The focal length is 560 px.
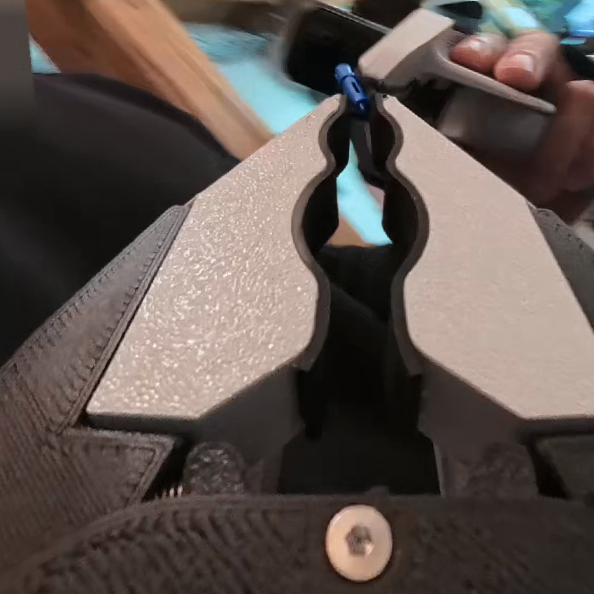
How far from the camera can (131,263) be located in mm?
88

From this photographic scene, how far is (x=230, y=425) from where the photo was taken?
0.07m

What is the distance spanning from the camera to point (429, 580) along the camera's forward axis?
0.05 metres

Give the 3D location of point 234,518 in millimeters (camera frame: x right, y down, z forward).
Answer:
(-5, 19, 59)

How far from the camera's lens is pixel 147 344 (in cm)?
7.8

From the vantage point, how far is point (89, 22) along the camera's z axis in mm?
905

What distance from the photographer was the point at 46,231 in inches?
10.82

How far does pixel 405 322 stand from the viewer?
77 millimetres

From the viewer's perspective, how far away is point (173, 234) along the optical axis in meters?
0.09

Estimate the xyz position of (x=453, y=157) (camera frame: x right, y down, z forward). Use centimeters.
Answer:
(3.0, -2.6, 10.1)

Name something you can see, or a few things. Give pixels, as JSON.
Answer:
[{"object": "blue pin", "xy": [351, 86]}]
